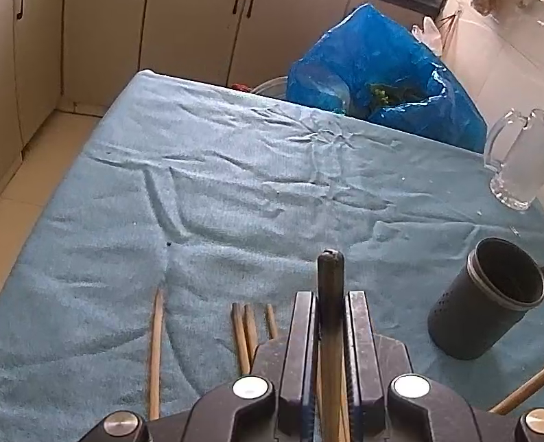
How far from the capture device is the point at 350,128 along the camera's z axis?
2.107ft

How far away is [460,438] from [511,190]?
641 millimetres

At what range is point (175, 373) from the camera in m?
0.310

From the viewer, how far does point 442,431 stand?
65 mm

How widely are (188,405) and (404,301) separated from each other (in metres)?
0.241

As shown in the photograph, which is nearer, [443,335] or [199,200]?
[443,335]

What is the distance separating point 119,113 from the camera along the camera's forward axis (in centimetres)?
53.1

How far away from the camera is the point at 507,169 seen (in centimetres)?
59.1

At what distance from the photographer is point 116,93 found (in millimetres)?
1653

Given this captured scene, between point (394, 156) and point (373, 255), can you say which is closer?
point (373, 255)

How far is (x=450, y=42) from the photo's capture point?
124.7 cm

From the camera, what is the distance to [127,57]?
5.024 ft

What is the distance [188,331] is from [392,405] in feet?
0.940

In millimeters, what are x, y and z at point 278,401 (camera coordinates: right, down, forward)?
(0, 37, 81)

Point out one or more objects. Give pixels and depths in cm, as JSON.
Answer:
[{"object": "blue-clothed table", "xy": [212, 217], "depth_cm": 44.1}]

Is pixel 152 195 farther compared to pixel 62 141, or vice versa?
pixel 62 141

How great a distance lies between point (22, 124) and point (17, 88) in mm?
163

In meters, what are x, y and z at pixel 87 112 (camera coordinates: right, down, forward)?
(-0.835, -0.464, 1.710)
